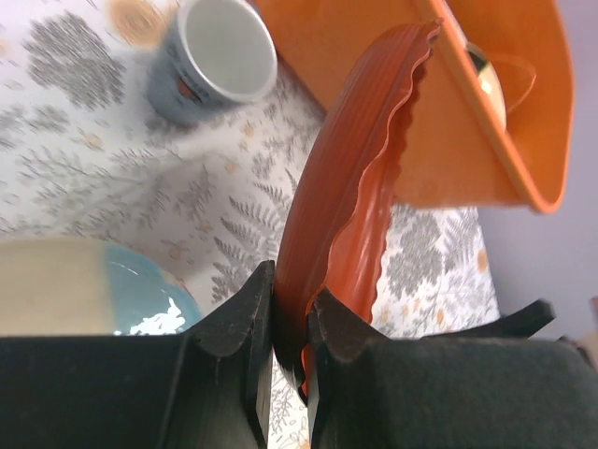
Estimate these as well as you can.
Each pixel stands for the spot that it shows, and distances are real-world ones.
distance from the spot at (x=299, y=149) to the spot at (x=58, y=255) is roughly 23.6 centimeters
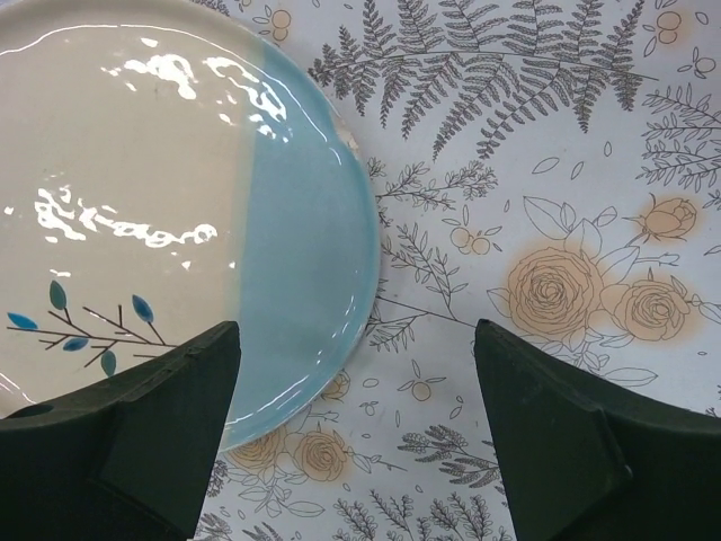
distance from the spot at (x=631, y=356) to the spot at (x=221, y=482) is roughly 22.0 centimeters
